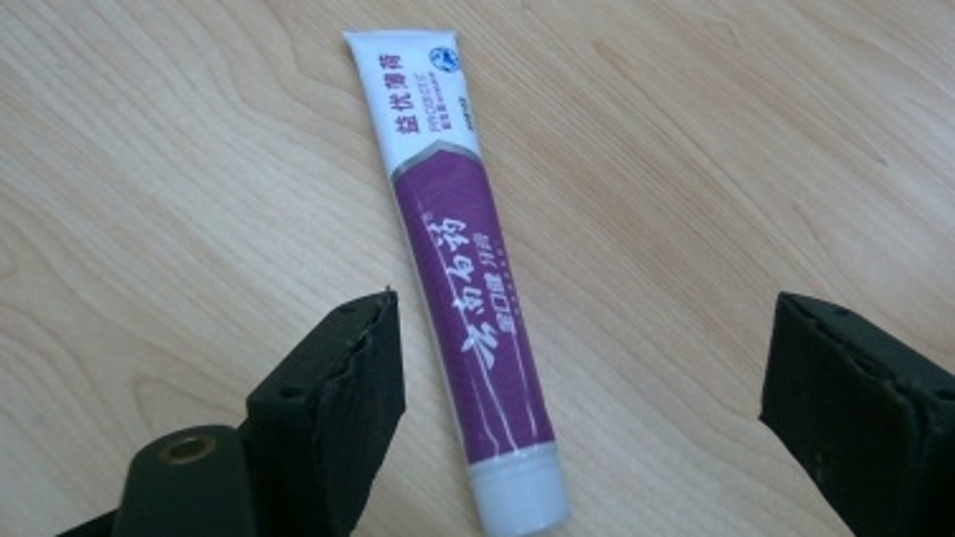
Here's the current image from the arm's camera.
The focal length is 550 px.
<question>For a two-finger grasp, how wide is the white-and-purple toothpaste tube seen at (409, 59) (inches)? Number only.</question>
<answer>1</answer>
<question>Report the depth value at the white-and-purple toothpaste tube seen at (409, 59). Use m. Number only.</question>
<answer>0.21</answer>
